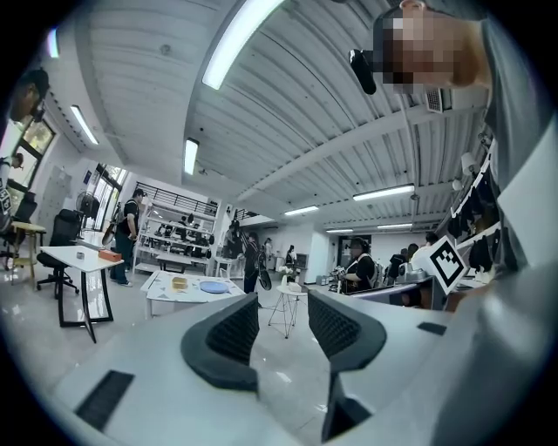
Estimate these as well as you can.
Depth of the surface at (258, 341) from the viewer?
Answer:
134.1 cm.
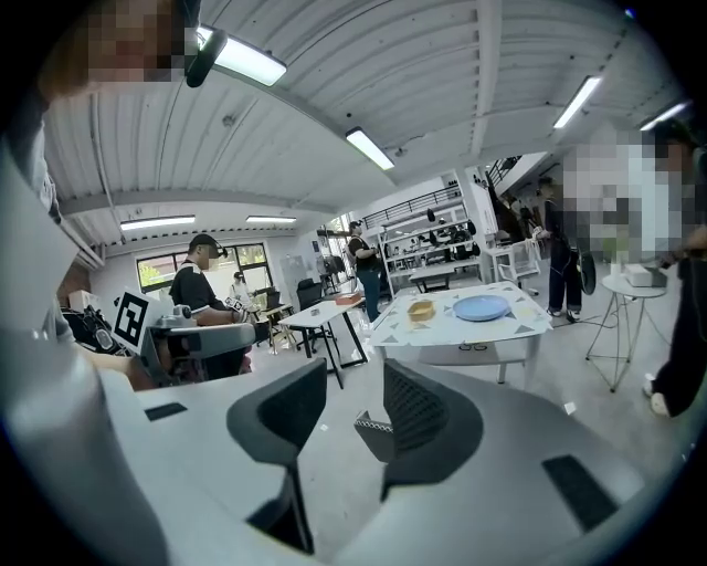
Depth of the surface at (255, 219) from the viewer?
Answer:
283.6 cm.
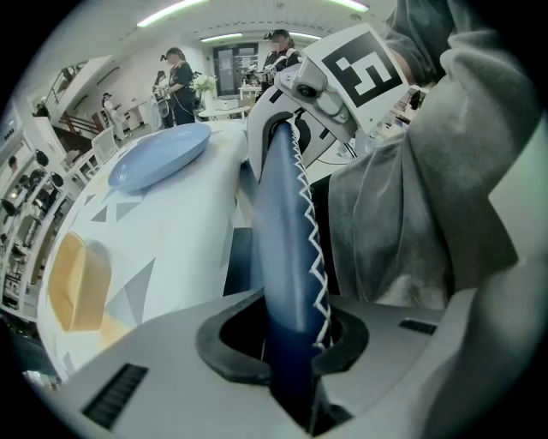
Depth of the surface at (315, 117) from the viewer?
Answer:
11.5 cm.
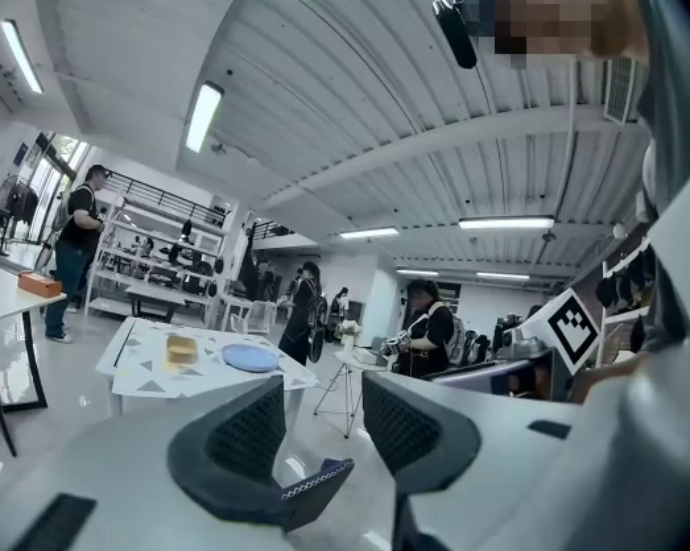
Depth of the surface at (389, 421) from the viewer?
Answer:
7.3 cm.
